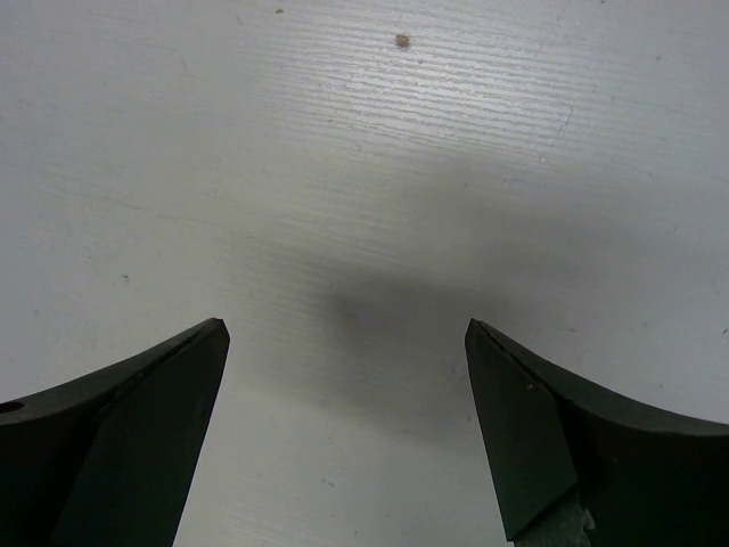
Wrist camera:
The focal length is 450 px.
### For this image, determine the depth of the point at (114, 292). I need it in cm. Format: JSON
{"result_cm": 25.0}

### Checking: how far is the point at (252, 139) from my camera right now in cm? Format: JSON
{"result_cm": 21.0}

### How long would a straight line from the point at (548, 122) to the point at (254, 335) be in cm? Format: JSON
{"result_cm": 17.4}

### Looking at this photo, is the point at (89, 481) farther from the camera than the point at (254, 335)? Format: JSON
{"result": false}

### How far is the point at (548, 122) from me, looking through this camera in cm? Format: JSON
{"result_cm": 18.3}

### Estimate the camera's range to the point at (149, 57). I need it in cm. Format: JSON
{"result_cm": 20.8}

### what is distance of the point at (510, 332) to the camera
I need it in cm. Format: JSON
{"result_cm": 21.1}

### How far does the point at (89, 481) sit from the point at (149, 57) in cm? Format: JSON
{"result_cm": 20.0}

